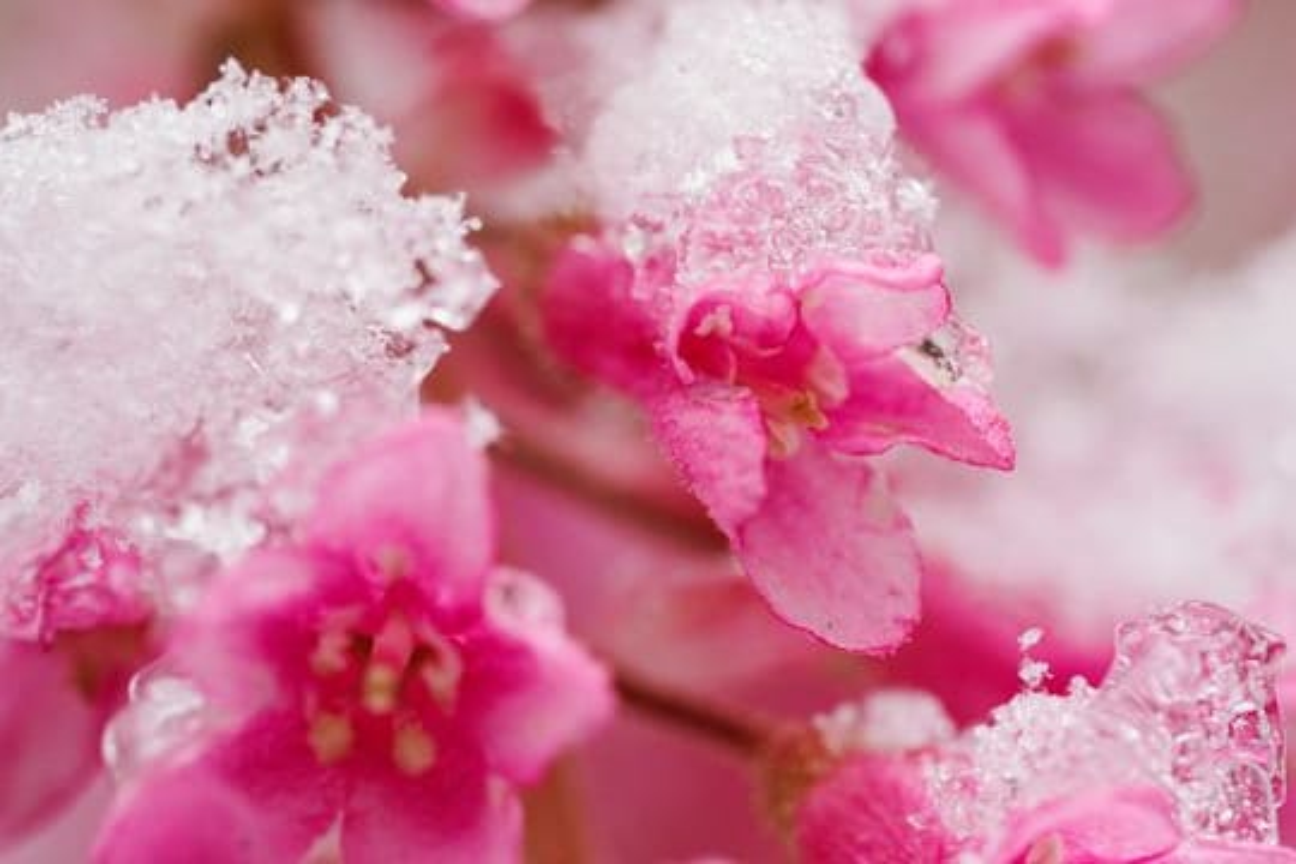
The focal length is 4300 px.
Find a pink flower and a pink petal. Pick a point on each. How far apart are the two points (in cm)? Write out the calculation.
Pink flower: pixel (790, 414), depth ≈ 13.5 cm
Pink petal: pixel (531, 680), depth ≈ 12.7 cm
Offset in the image plane ≈ 1.1 cm
Depth offset = 13.5 - 12.7 = 0.8 cm
Straight-line distance = sqrt(offset in the image plane^2 + depth offset^2) = sqrt(1.1^2 + 0.8^2) = 1.4 cm
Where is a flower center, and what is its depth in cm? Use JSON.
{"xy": [380, 690], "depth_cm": 13.1}
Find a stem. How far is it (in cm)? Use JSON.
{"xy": [608, 495], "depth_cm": 17.1}
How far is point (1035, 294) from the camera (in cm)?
19.2
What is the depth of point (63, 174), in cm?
13.1
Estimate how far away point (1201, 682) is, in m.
0.132
